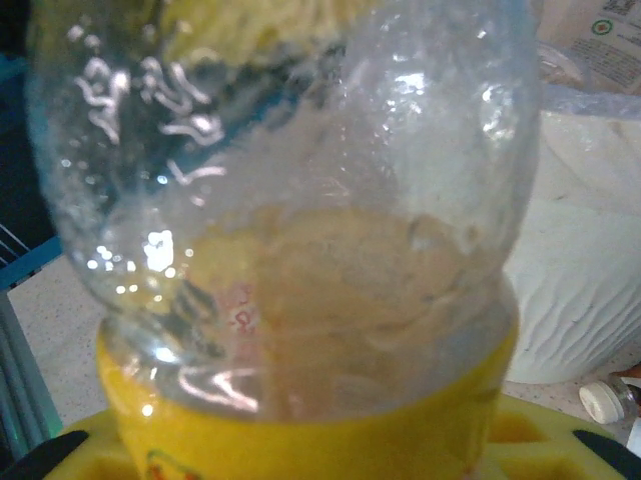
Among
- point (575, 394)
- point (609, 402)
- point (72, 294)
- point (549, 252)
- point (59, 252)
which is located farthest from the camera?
point (59, 252)

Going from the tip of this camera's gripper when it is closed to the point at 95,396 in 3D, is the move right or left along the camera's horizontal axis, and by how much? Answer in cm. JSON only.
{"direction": "left", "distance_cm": 25.9}

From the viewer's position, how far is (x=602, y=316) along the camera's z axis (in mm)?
259

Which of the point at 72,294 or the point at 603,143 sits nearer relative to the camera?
the point at 603,143

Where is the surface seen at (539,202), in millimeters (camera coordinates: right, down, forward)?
(108, -21, 194)

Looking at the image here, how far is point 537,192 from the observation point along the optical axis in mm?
189

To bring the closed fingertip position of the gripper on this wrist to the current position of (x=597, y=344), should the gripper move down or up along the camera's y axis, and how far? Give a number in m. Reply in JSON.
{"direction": "down", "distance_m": 0.043}

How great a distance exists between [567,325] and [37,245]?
0.76 m

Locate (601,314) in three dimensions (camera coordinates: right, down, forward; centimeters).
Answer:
(18.5, 4.7, 25.7)

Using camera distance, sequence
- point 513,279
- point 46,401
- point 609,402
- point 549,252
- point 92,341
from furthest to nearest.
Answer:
point 92,341
point 46,401
point 609,402
point 513,279
point 549,252

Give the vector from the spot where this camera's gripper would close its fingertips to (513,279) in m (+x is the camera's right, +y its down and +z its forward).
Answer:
(0.123, -0.012, 0.160)

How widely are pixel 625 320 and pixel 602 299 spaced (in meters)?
0.05

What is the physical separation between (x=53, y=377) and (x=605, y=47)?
0.64 meters

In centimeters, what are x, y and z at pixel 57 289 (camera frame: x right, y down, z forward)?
(-38.5, 6.6, 56.5)

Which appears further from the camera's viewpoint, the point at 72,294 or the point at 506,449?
the point at 72,294

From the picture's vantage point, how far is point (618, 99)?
14.9cm

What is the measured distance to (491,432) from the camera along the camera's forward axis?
0.07 meters

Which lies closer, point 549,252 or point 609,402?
point 549,252

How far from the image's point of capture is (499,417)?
70mm

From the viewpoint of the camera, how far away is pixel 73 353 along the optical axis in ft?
1.59

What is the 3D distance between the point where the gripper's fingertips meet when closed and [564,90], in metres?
0.15

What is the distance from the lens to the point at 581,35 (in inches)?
11.73

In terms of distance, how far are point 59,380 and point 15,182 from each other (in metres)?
0.33

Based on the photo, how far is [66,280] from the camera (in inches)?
22.62

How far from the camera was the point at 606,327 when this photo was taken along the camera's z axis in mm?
272

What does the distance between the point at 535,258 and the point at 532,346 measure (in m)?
0.12
